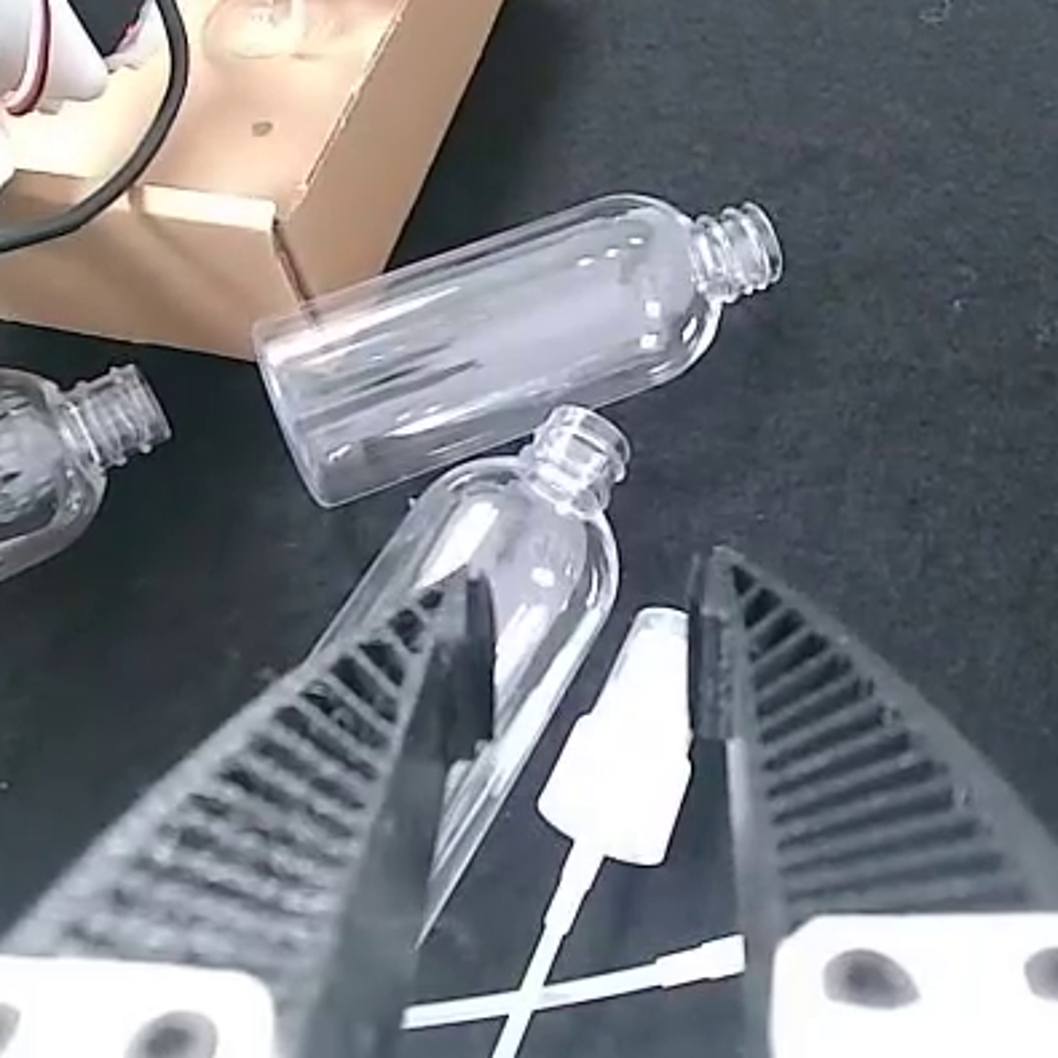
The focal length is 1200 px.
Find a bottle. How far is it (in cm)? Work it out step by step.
Location: (510, 344)
Edge pixels: (280, 421), (777, 237)
Apparent size = sqrt((777 - 280)**2 + (421 - 237)**2) = 530 px
True size ~ 11.1 cm
Depth = focal length * true size / apparent size = 1200 * 11.1 / 530 = 25.1 cm
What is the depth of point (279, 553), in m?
0.25
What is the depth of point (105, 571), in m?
0.25
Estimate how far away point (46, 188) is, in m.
0.24
